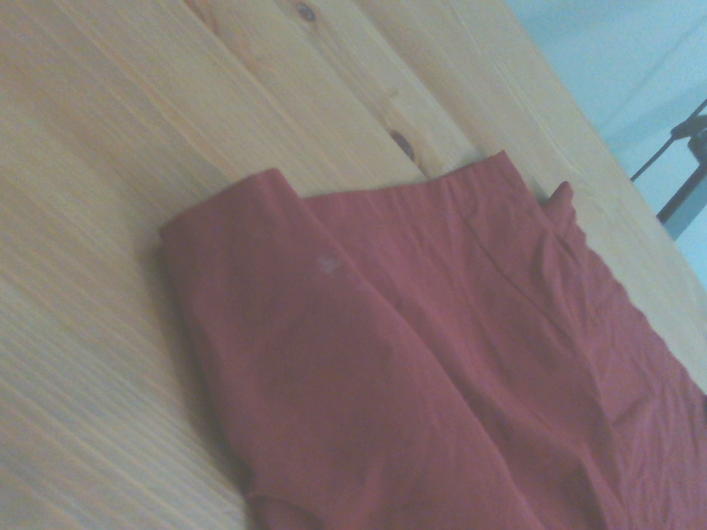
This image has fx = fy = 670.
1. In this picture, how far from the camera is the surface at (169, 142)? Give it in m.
0.228 m.
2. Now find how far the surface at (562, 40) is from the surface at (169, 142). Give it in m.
0.551 m.
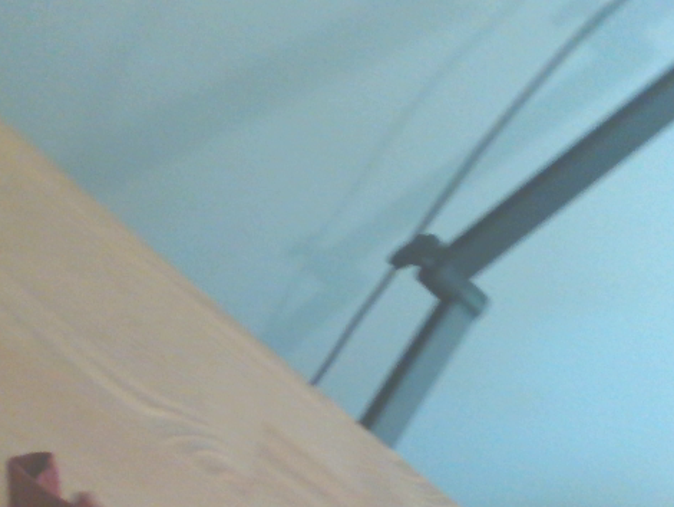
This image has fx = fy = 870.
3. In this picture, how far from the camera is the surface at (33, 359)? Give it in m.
0.253 m.
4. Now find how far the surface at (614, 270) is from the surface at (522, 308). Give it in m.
0.064 m.
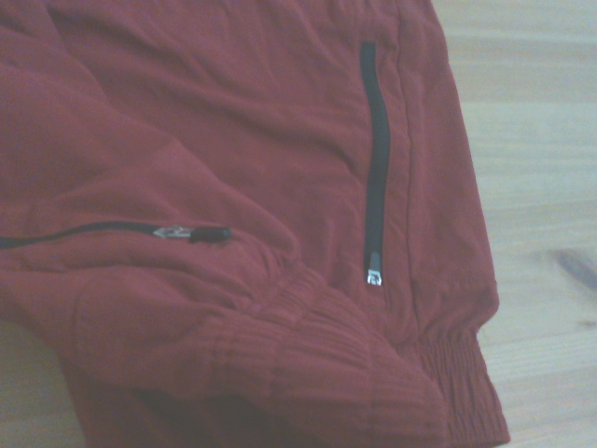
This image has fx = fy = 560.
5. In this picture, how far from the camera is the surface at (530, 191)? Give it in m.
0.414 m.
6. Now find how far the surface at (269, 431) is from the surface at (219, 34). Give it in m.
0.241 m.
